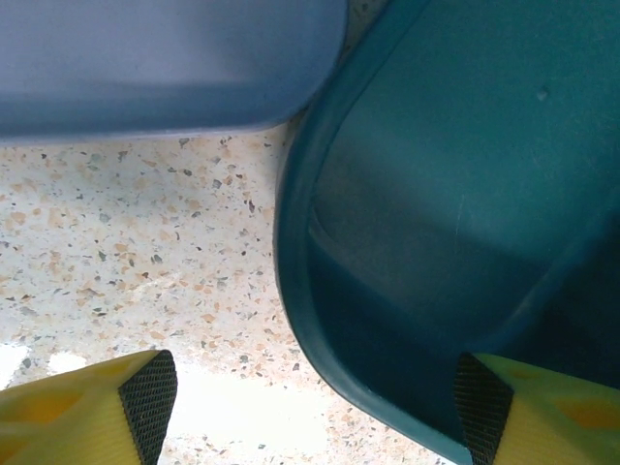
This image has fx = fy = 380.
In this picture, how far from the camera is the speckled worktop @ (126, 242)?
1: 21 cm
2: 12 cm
2
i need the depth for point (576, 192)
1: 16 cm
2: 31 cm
1
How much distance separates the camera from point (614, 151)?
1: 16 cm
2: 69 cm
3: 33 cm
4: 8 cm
1
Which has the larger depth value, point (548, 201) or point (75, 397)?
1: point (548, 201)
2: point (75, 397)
1
